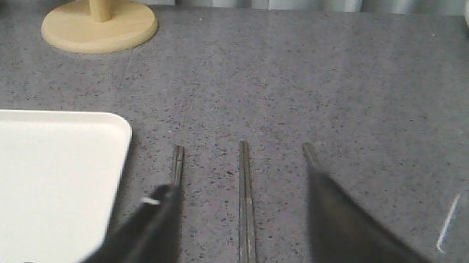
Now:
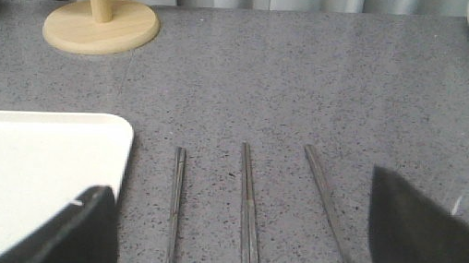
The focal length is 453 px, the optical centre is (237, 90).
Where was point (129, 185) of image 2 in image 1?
[128, 184]
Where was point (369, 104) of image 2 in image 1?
[367, 103]
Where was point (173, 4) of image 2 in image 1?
[171, 3]
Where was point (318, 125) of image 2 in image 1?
[317, 124]
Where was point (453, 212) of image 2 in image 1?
[452, 210]
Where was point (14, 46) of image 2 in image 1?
[13, 45]
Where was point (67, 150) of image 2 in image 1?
[66, 149]
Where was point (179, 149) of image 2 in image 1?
[177, 147]
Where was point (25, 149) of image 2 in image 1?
[24, 148]
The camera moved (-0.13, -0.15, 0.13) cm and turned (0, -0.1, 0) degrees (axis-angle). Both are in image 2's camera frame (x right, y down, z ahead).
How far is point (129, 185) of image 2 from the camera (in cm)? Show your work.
In image 1: (128, 184)
Lens distortion: small
Corrected for the turn = (128, 184) rotated by (0, 0.1, 0) degrees = (129, 184)
Disparity in y = 184 − 185 = -1 px, too small to triangulate
Estimated depth ≈ 38.9 cm
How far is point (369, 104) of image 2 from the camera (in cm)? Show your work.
In image 1: (367, 103)
Lens distortion: small
Corrected for the turn = (367, 103) rotated by (0, 0.1, 0) degrees = (368, 103)
Disparity in x = 368 − 369 = -1 px, too small to triangulate
Estimated depth ≈ 50.3 cm
